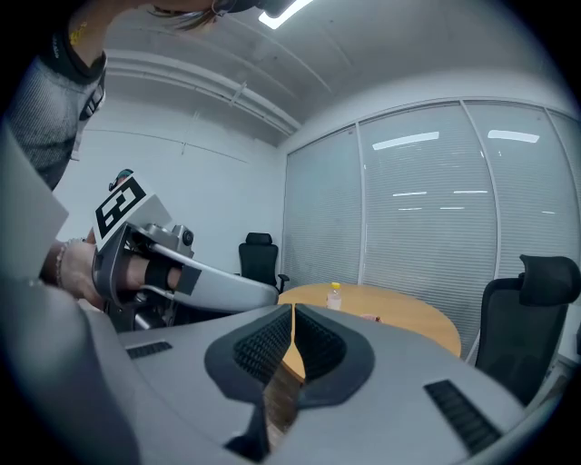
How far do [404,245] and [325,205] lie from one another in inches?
34.02

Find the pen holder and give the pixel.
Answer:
(369, 317)

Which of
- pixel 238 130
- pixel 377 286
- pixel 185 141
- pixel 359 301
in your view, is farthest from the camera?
pixel 238 130

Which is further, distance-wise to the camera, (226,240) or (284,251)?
(284,251)

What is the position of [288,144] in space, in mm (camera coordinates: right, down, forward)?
(-59, -1429, 1948)

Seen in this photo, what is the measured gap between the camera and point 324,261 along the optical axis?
4.748 ft

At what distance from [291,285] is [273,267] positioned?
1.153 ft

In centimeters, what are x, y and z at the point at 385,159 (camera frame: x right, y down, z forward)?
(83.7, -67.6, 99.6)

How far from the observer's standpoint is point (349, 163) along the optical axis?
49.52 inches

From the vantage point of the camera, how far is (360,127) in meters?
1.135

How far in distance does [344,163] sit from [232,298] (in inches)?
61.24

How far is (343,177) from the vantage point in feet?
4.275

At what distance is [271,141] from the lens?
80.55 inches

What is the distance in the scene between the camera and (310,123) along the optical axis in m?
1.636

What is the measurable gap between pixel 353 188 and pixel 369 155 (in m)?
0.358

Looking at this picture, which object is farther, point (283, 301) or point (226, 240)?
point (226, 240)

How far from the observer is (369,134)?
1077mm

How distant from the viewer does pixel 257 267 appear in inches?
70.25
